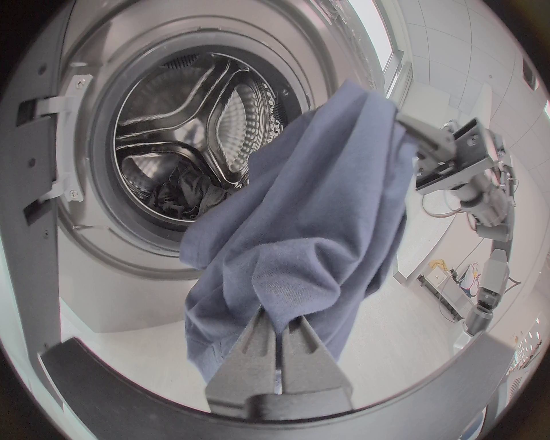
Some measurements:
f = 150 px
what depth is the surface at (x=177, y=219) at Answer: 26.0 cm
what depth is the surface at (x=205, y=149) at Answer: 39.9 cm
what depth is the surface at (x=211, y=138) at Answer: 38.7 cm
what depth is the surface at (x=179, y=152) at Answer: 35.6 cm
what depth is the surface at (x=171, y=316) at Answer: 30.4 cm
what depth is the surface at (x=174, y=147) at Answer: 33.9 cm
